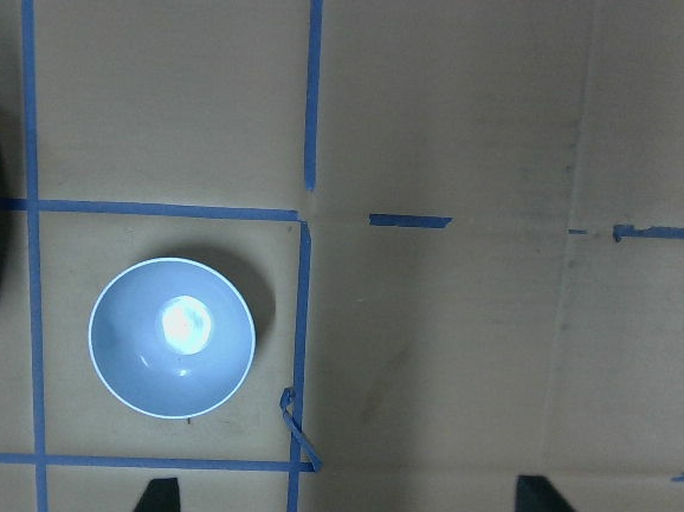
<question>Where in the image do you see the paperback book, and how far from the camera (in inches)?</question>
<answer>I don't see any paperback book in this image.</answer>
